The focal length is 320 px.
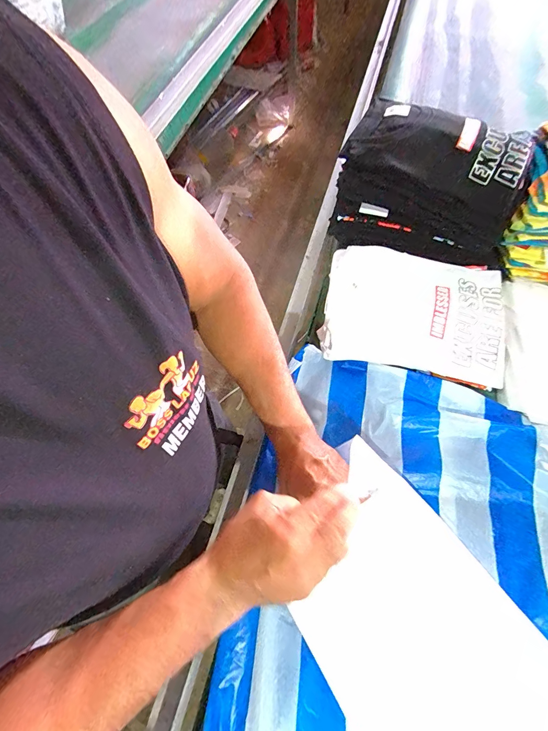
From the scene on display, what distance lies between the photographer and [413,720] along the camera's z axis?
13.50 inches

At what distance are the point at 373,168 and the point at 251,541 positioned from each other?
0.56 metres

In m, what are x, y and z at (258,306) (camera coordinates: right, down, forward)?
(-0.020, -0.073, 0.403)

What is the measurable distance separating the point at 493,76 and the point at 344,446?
1093mm

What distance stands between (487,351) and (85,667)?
601mm

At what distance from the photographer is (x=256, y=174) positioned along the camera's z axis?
2044mm

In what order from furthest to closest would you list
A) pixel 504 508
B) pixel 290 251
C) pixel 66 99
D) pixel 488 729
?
pixel 290 251 > pixel 504 508 > pixel 488 729 > pixel 66 99

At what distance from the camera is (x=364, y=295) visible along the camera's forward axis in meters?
0.55

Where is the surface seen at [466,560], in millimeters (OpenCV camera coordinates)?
(238, 240, 401)

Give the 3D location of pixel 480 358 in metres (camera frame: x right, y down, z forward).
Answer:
(0.327, -0.010, 0.512)

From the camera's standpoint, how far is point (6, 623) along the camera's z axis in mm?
166

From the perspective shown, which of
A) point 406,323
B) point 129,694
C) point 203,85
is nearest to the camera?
point 129,694

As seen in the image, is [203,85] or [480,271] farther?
[203,85]

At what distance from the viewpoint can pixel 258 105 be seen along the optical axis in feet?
7.40

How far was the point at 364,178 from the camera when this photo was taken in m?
0.54

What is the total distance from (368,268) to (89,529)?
538mm

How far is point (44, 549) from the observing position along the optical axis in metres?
0.18

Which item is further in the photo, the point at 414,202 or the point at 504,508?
the point at 414,202

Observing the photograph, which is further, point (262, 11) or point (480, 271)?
point (262, 11)

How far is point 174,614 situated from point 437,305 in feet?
1.75

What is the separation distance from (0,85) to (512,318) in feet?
2.10

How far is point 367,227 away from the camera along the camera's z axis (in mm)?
588

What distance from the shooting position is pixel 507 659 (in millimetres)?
369
